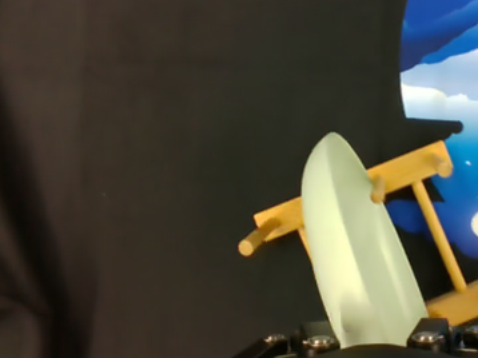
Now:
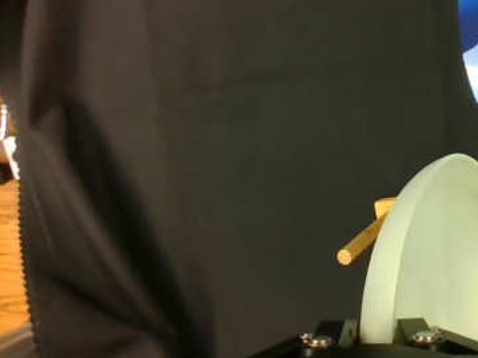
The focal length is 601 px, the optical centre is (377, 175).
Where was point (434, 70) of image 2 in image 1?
[372, 83]
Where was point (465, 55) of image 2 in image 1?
[402, 74]
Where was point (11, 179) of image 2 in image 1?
out of view
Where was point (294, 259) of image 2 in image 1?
[201, 245]
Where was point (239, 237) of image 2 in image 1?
[144, 217]
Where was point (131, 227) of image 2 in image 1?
[16, 194]
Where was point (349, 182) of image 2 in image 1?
[273, 174]
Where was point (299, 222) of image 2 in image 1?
[215, 208]
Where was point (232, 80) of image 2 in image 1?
[169, 59]
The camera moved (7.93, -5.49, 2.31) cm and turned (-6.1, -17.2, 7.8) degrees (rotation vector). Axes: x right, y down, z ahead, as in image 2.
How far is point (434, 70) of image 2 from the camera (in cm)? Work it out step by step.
In image 1: (372, 83)
Lens distortion: small
With the camera's turn undone = (372, 83) rotated by (6.1, 17.2, -7.8) degrees = (541, -1)
Parallax in x = 541 - 434 = 107 px
Pixels from centre = 541 - 377 = 164 px
Depth = (focal length * move right - pixels from centre * move ahead) / parallax = (601 * 7.93 - 164 * 2.31) / 107 = (4765.93 - 378.84) / 107 = 4387.09 / 107 = 41.0 cm
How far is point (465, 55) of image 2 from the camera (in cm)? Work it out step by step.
In image 1: (402, 74)
Lens distortion: small
With the camera's turn undone = (402, 74) rotated by (6.1, 17.2, -7.8) degrees = (573, -17)
Parallax in x = 573 - 465 = 108 px
Pixels from centre = 573 - 377 = 196 px
Depth = (focal length * move right - pixels from centre * move ahead) / parallax = (601 * 7.93 - 196 * 2.31) / 108 = (4765.93 - 452.76) / 108 = 4313.17 / 108 = 39.9 cm
